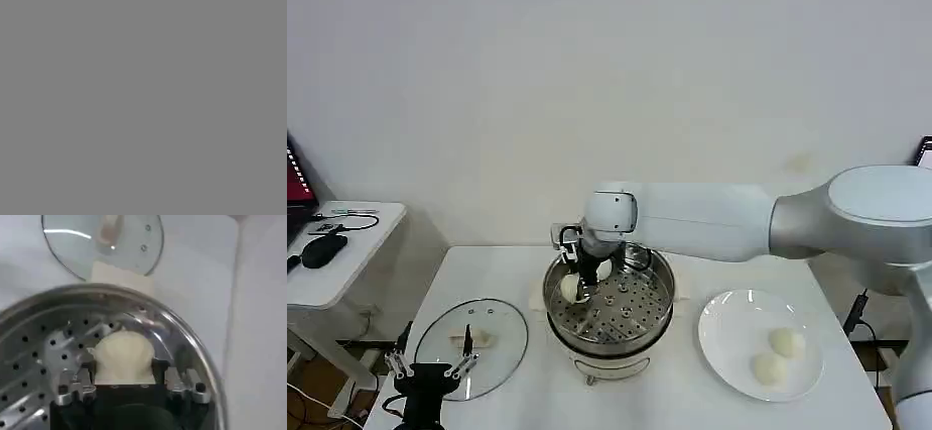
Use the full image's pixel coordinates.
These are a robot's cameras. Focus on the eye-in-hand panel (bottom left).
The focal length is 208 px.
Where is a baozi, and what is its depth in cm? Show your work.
Location: (124, 355)
Edges: (94, 357), (154, 355)
Size in pixels = √((154 − 94)² + (357 − 355)²) = 60 px
True size ≈ 5.6 cm
Depth = focal length × true size ÷ size in pixels = 208 × 5.6 ÷ 60 = 19.4 cm
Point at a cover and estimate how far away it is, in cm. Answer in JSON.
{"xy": [101, 235], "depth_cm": 43.2}
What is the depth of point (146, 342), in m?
0.20
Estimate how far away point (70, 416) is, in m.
0.12
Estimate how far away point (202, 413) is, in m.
0.12
